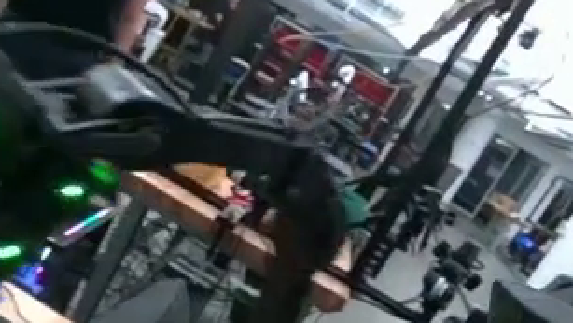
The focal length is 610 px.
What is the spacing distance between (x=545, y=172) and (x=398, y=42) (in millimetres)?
1681

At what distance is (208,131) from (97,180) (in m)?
0.09

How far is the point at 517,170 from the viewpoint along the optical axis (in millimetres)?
5178

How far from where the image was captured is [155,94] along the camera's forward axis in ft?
1.39

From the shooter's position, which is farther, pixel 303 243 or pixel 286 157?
pixel 303 243

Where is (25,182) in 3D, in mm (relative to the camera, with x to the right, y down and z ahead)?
(-166, 13, 385)

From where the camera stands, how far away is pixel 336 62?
199.98 inches

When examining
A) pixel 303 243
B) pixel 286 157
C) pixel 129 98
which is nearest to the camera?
pixel 129 98

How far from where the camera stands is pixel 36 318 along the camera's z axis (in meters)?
0.85

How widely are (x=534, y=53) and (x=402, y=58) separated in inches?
44.75

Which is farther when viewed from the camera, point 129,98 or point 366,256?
point 366,256

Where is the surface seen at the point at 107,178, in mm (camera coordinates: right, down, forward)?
(-126, 12, 428)

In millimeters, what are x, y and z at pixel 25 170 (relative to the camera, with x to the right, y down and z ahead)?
(-165, 6, 382)

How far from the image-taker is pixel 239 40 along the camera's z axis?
16.992ft

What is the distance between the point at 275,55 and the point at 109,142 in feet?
15.55

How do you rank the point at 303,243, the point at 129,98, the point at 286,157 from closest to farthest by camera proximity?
1. the point at 129,98
2. the point at 286,157
3. the point at 303,243

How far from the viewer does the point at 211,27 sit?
5282mm

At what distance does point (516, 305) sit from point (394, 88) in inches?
198.07

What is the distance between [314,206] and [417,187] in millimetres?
1335

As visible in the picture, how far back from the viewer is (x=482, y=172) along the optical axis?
5246 mm

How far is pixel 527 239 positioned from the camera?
16.913 ft

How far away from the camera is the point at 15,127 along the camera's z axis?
1.204 feet
